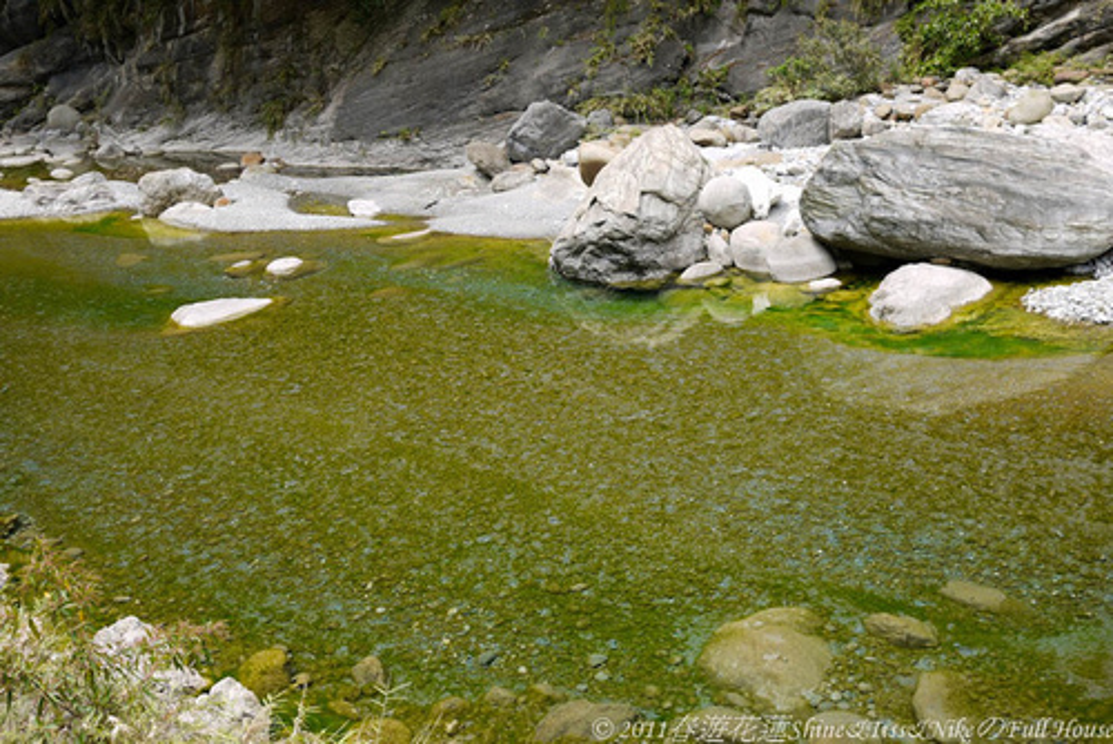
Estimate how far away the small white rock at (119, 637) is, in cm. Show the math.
Endpoints: (98, 648), (147, 623)
True size ≈ 28.8 cm
Apparent size = √((147 - 98)² + (648 - 623)²) = 55 px
Focal length ≈ 790 px
Depth = focal length · true size / apparent size = 790 · 28.8 / 55 = 413.7 cm
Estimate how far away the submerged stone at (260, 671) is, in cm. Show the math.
Endpoints: (238, 672), (289, 672)
True size ≈ 26.5 cm
Apparent size = 289 - 238 = 51 px
Depth = focal length · true size / apparent size = 790 · 26.5 / 51 = 410.5 cm
